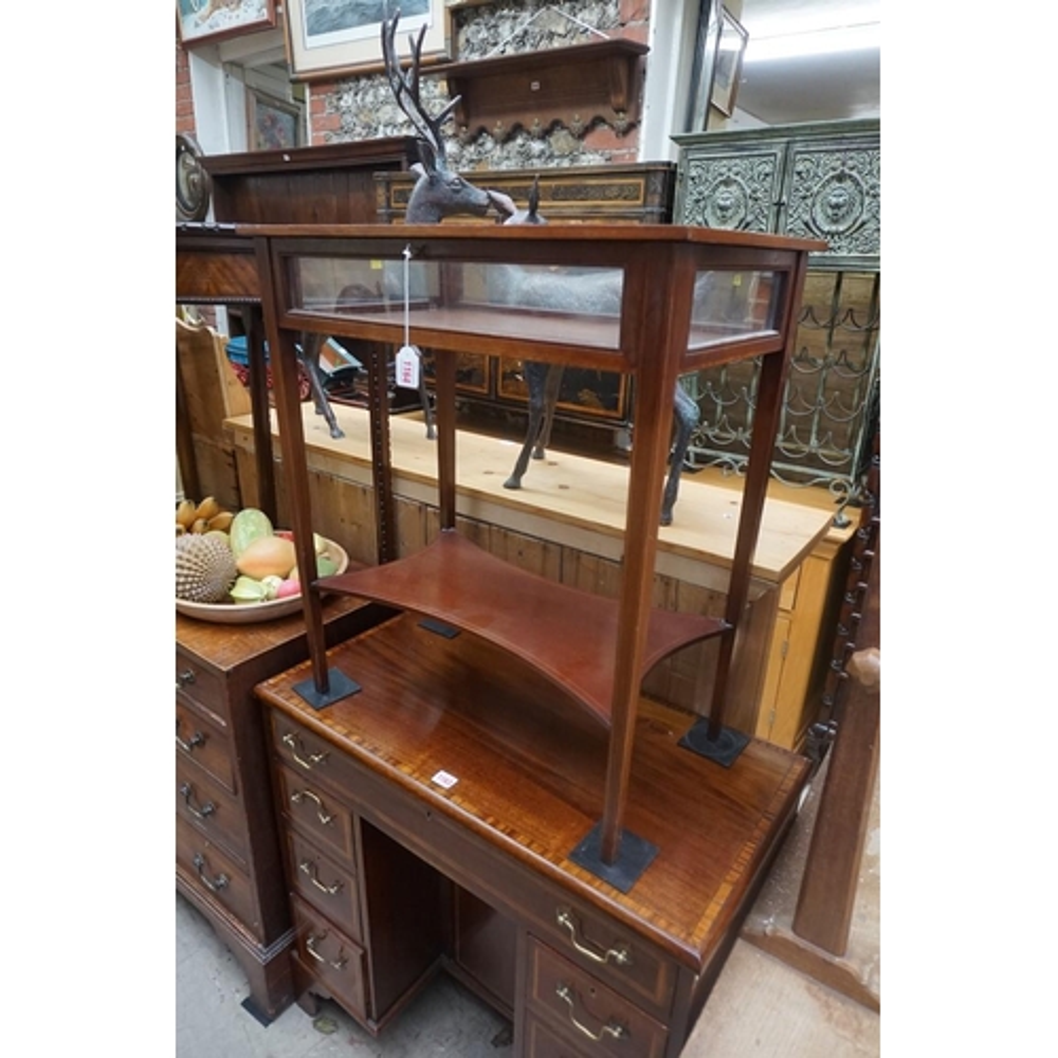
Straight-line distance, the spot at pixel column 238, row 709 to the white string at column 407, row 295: 0.87 m.
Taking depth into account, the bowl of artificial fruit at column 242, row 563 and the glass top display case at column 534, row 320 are 0.94 m apart.
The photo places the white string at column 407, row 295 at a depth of 1.10 m.
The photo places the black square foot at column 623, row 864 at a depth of 1.16 m.
